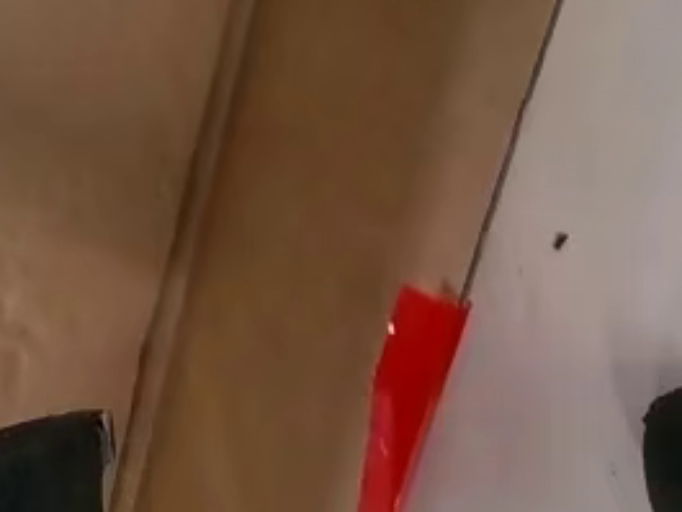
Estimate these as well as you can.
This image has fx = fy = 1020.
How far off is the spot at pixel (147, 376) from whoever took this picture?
13.8 centimeters
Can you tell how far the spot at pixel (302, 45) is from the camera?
12.7 centimeters
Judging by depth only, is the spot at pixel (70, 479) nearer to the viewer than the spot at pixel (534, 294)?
Yes
